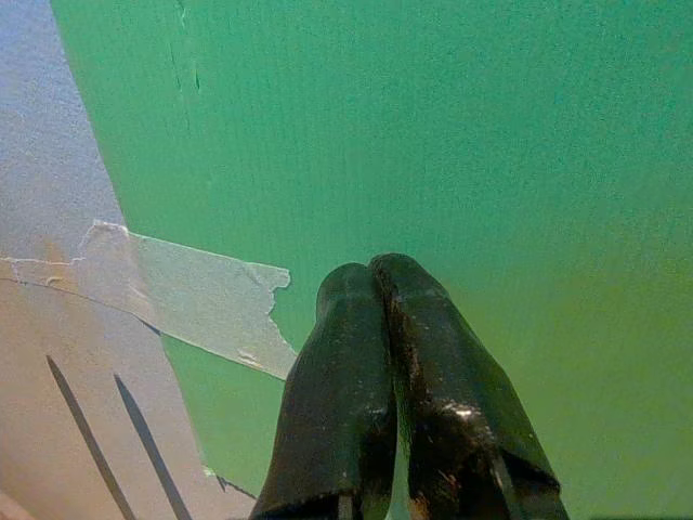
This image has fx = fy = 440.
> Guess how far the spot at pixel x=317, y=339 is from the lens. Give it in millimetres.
Close to 70 millimetres.
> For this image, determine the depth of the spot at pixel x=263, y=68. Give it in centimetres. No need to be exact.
It's roughly 10 centimetres from the lens.
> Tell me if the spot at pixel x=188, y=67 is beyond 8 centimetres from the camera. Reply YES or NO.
YES
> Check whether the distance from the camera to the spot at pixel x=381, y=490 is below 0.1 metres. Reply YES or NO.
YES
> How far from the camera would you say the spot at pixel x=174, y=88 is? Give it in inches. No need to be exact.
I'd estimate 5 inches.
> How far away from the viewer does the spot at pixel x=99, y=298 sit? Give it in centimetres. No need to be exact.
The camera is 21 centimetres from the spot at pixel x=99, y=298.
